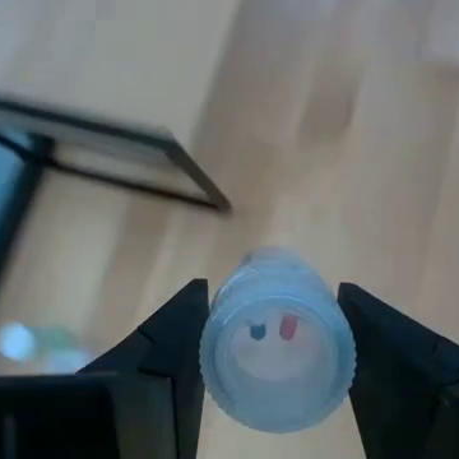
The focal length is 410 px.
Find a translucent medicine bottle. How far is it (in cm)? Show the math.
Location: (276, 343)
Endpoints: (219, 291), (336, 408)
Apparent size = √((336 − 219)² + (408 − 291)²) = 165 px
Actual size ≈ 3.5 cm
Depth = focal length × actual size ÷ apparent size = 410 × 3.5 ÷ 165 = 8.7 cm
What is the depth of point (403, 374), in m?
0.066
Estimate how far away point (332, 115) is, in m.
0.401
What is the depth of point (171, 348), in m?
0.069
